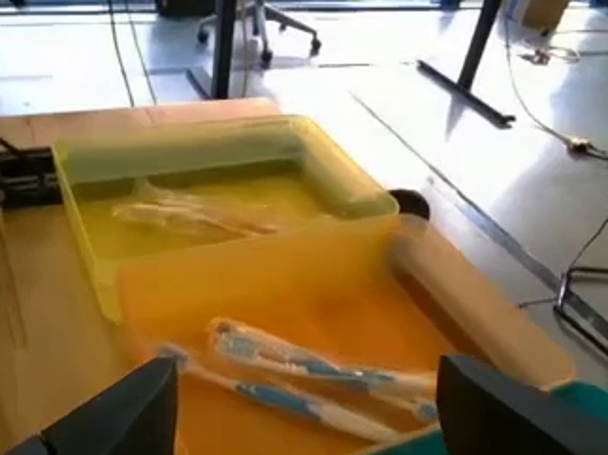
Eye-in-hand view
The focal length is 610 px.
How deep is the toothbrush at <317, 410> relative to the fingertips, in the gripper's pointing direction (millimetres)? Roughly is fine.
Answer: 246 mm.
How much do I need to move up or down, in my own frame, to center the gripper on the toothbrush at <317, 410> (millimetres)? Roughly is fine.
Answer: Down: 169 mm.
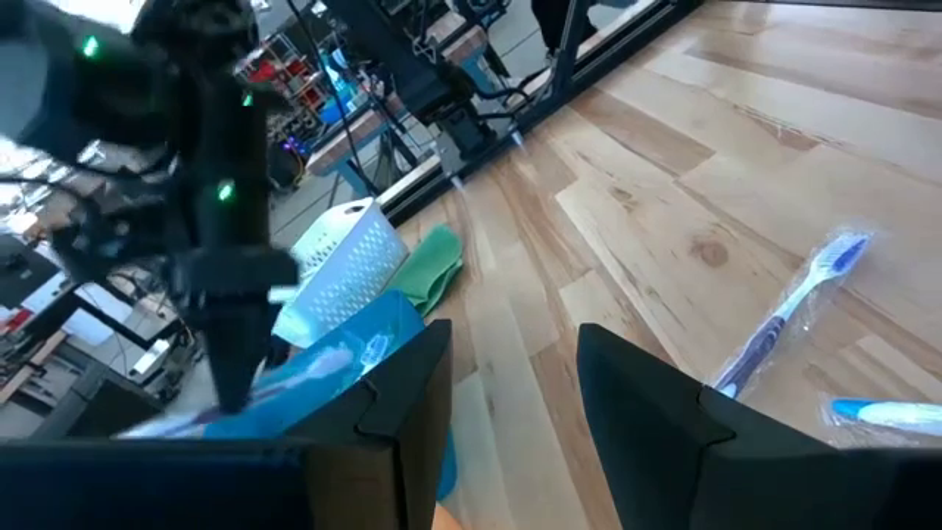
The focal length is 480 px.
How deep is the handle at <760, 345> relative to the fingertips, in the gripper's pointing direction (millimetres)? Roughly is fine.
Answer: 134 mm.
